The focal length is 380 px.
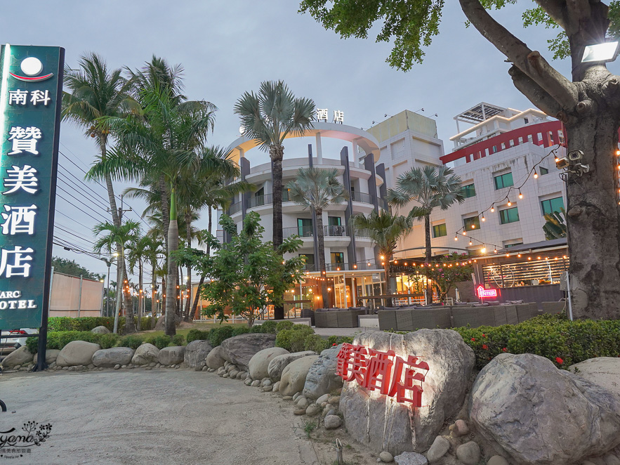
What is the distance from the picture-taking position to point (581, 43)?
20.4 feet

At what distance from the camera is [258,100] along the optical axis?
14988 mm

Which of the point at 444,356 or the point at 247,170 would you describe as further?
the point at 247,170

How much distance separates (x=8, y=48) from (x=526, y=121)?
50.3 meters

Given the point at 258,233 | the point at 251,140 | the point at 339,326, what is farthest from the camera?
the point at 251,140

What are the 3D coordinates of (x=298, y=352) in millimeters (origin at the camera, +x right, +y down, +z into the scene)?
(-222, 2418, 7682)

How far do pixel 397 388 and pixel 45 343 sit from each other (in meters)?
10.3

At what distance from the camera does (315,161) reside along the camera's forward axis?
28544 mm

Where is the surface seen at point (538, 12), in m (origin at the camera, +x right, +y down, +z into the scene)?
(5.01, -4.82, 8.27)

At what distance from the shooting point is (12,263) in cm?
924

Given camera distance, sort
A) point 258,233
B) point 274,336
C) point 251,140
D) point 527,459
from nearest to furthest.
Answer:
1. point 527,459
2. point 274,336
3. point 258,233
4. point 251,140

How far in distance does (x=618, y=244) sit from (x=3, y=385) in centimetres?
1228

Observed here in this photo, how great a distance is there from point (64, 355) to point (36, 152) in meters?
5.55

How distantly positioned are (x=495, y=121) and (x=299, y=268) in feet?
145

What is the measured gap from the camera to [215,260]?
398 inches

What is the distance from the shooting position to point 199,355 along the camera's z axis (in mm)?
10028

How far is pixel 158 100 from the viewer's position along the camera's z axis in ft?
44.0

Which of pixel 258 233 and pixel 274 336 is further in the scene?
pixel 258 233

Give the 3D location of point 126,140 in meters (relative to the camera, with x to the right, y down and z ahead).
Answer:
(-6.06, -3.02, 12.73)

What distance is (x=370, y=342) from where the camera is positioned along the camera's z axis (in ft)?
16.7

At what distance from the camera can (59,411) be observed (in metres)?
6.13

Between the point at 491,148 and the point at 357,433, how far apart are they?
32370 mm

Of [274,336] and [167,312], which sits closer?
[274,336]
